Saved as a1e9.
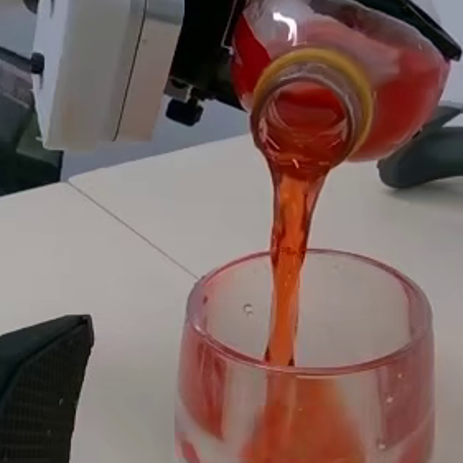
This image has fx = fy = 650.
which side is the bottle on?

Right.

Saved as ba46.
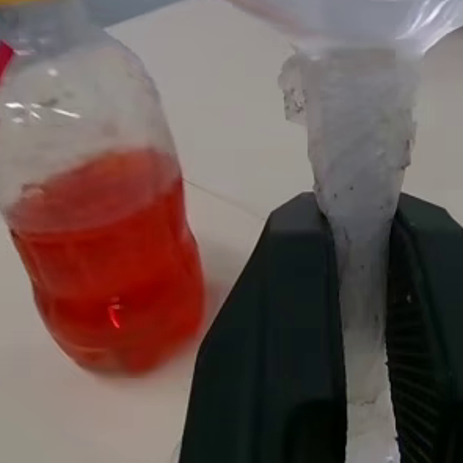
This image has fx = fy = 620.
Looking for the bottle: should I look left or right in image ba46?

Left.

